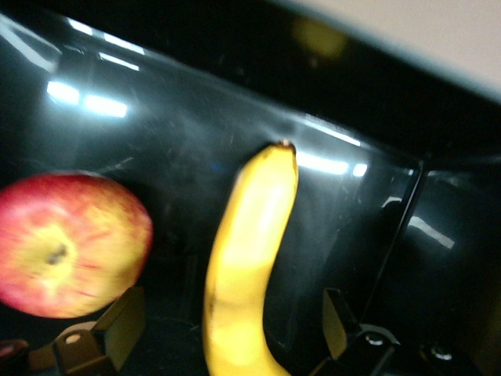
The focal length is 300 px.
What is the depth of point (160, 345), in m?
0.21
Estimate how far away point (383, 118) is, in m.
0.16
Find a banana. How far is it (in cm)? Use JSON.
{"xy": [250, 258], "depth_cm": 16.1}
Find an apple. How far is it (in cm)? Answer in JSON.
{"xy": [66, 244], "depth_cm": 13.5}
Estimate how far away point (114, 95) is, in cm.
19.5
